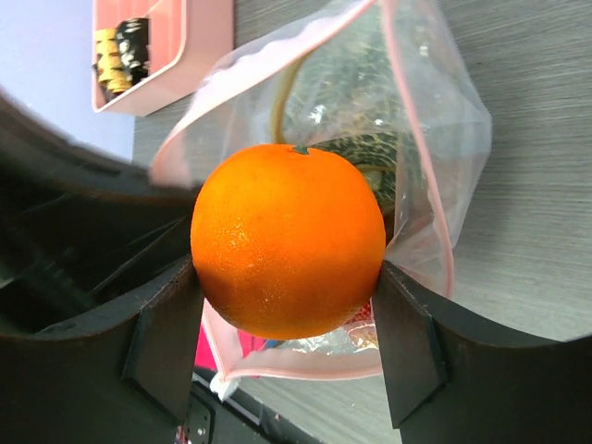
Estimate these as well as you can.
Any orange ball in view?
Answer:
Yes
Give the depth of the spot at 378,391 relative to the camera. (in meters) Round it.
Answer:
0.34 metres
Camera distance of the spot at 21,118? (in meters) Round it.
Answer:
0.12 metres
